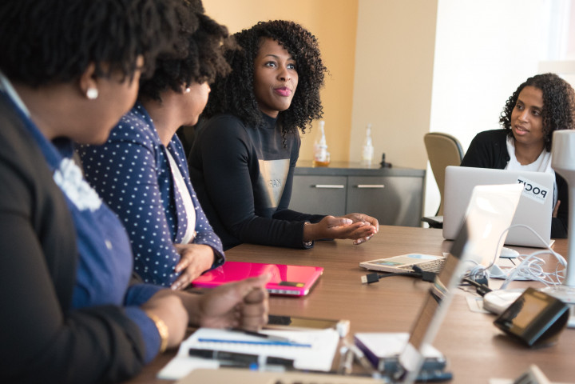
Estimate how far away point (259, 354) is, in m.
0.926
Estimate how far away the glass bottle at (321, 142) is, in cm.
405.9
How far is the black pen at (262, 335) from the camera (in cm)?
97.5
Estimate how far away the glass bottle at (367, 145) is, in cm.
433.6
